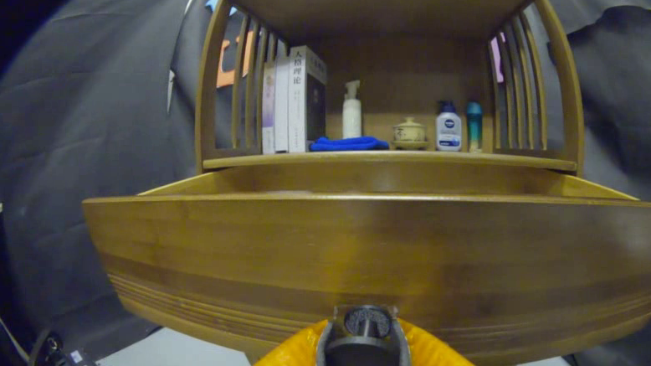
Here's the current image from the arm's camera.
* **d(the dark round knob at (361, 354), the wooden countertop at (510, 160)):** 29.2 centimeters.
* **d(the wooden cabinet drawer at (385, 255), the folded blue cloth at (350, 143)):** 42.7 centimeters.
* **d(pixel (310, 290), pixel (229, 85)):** 113.7 centimeters.
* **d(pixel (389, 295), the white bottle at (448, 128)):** 54.9 centimeters.
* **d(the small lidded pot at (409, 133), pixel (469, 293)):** 49.1 centimeters.
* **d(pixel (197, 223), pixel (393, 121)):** 57.1 centimeters.
